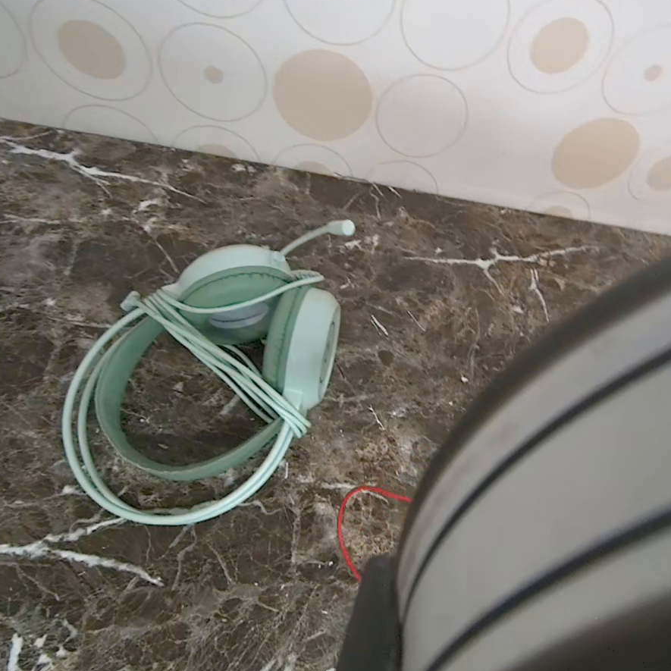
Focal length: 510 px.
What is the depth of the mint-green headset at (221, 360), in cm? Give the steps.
Actual size ≈ 18.7 cm
Edge pixels: (127, 295), (306, 419)
Size in the image = √((306 - 127)² + (419 - 295)²) = 218 px
Distance = focal length × actual size / size in the image = 510 × 18.7 / 218 = 43.7 cm
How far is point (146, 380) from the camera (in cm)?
44.9
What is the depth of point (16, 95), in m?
0.528
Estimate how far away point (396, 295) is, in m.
0.564
